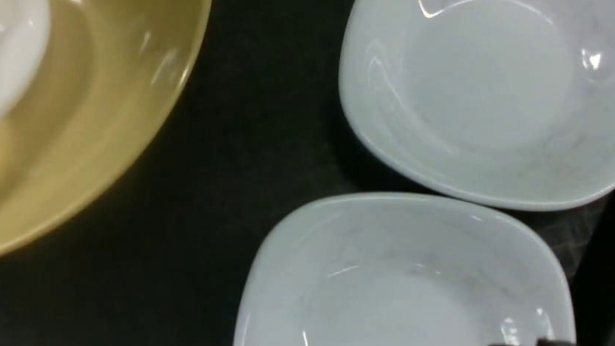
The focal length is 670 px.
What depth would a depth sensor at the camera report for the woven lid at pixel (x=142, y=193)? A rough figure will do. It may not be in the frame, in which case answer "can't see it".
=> can't see it
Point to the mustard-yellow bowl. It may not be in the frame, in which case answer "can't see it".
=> (x=114, y=89)
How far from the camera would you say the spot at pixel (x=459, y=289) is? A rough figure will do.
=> About 26 cm
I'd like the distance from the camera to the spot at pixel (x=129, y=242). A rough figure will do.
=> About 29 cm
